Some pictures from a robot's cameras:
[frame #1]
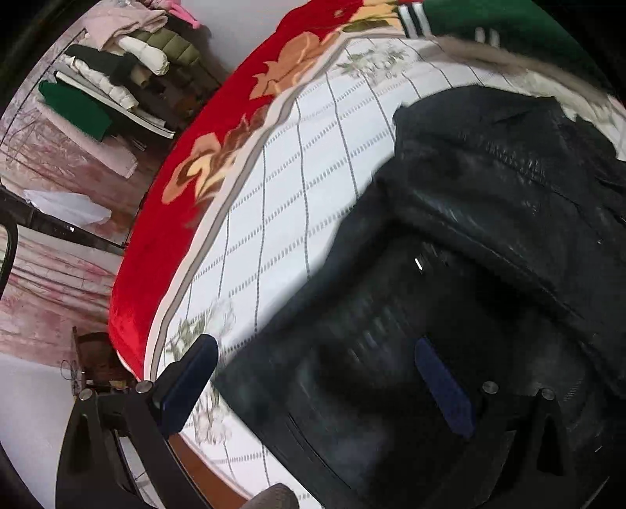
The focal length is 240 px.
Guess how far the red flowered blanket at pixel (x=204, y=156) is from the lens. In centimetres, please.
38.7 cm

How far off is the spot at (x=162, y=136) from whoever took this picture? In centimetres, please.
97.8 cm

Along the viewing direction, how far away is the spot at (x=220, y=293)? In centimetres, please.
28.3 cm

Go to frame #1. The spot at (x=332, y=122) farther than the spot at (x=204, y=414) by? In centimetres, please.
5.0 cm

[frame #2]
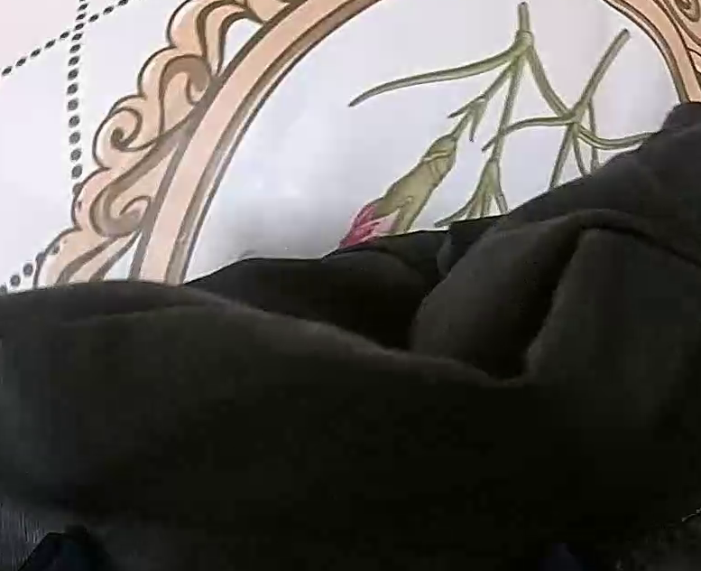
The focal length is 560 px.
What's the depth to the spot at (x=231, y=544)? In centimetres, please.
9.6 cm

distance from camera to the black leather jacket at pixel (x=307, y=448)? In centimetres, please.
9.8 cm

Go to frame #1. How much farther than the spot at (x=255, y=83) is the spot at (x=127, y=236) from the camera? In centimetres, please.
89.6 cm

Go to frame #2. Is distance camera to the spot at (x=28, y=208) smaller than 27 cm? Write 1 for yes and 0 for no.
1

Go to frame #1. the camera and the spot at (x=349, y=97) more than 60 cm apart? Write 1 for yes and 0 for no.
0

